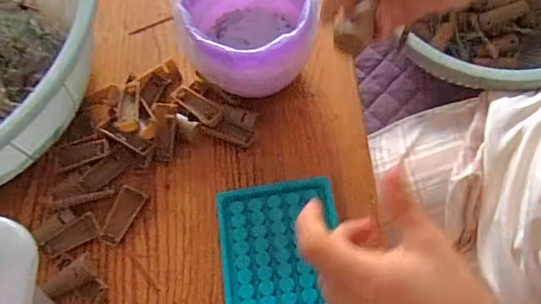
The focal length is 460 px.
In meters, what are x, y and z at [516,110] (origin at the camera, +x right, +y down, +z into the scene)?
(0.218, -0.037, 0.396)

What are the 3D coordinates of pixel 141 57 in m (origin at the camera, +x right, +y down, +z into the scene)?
(-0.130, -0.095, 0.484)

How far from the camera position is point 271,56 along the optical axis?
36.7 centimetres

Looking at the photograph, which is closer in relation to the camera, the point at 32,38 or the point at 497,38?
the point at 32,38

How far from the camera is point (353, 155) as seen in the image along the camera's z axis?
41.3 centimetres

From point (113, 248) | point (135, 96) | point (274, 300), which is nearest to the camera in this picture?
point (274, 300)

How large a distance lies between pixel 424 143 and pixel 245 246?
0.631ft

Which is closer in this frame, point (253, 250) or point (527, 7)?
point (253, 250)

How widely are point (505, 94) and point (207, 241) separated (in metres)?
0.302

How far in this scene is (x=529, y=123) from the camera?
38.0cm

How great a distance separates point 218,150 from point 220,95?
0.185ft

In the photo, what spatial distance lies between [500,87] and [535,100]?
0.112 feet

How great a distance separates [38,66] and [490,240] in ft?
1.397

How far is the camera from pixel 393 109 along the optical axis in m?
0.559

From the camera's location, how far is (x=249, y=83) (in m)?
0.397

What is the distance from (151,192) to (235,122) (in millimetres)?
96

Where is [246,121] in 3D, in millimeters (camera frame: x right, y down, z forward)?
(-21, -28, 425)

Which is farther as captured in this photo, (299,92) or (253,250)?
(299,92)

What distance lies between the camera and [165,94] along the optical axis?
43.7 centimetres

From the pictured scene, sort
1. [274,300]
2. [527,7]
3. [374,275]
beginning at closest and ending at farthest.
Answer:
[374,275]
[274,300]
[527,7]

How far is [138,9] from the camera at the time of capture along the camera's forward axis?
497 millimetres

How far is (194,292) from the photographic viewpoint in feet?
1.214

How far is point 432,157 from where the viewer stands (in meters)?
0.412
